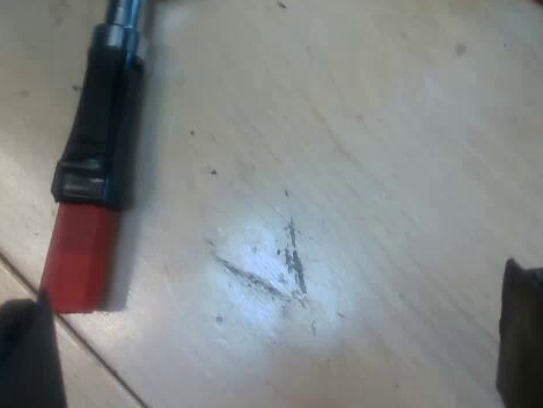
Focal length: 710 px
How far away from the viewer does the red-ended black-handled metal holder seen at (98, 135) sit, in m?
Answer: About 0.308 m.
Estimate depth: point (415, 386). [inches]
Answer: About 11.8 in.
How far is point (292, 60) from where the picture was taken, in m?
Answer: About 0.327 m.
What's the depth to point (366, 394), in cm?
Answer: About 30.3 cm.
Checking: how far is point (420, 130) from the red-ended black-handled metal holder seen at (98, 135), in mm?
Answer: About 142 mm.
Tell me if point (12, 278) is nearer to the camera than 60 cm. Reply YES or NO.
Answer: YES.
